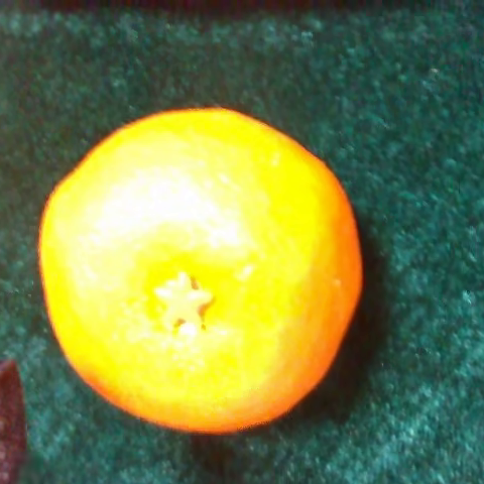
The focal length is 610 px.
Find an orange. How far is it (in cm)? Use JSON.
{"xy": [202, 264], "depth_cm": 12.0}
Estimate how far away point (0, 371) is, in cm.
10.8
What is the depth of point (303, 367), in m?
0.131
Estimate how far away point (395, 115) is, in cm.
16.5
